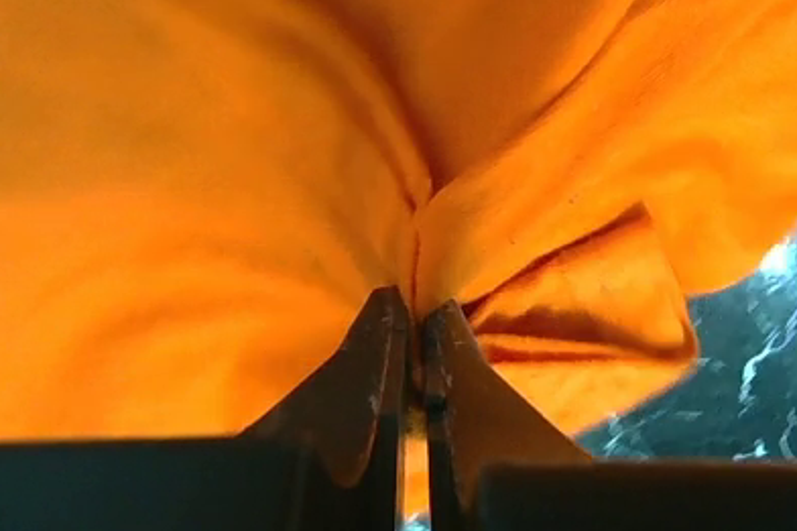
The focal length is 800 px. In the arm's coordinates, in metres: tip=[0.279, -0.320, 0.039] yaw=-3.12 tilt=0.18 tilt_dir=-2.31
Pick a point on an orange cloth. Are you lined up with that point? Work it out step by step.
Orange cloth: at (200, 27)
Spot straight below the gripper: (420, 298)
Gap right in the picture: about -0.035 m
Gap up in the picture: about 0.047 m
Picture right, in the arm's axes = (cos(yaw), sin(yaw)) = (cos(-3.12), sin(-3.12)) = (-1.000, -0.022)
Picture up, in the arm's axes = (-sin(yaw), cos(yaw)) = (0.022, -1.000)
Move = gap right * picture right + gap up * picture up = -0.035 * (-1.000, -0.022) + 0.047 * (0.022, -1.000) = (0.036, -0.046) m
Goal = tip + move = (0.279, -0.320) + (0.036, -0.046) = (0.315, -0.366) m
Length of the move = sqrt(0.036^2 + (-0.046)^2) = 0.058 m
Lined up (within 0.02 m)? 0.058 >= 0.02, so no
